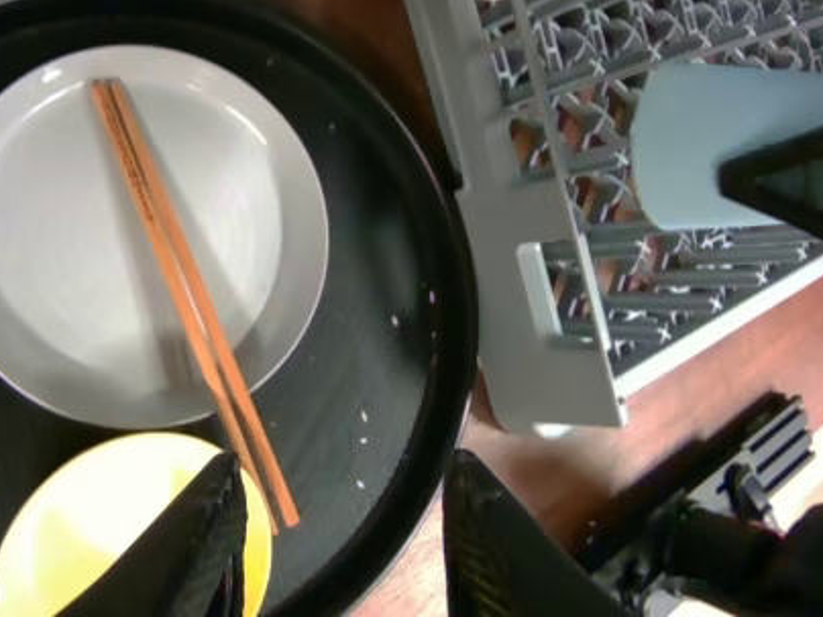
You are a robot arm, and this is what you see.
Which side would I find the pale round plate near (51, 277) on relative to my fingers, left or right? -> left
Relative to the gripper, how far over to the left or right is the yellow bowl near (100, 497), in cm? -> left 11.6 centimetres
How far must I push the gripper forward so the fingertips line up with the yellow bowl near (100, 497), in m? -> 0.154 metres
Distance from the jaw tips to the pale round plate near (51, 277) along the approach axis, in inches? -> 8.2 inches
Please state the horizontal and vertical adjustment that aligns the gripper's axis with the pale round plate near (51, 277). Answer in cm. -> left 14.4 centimetres / down 7.9 centimetres
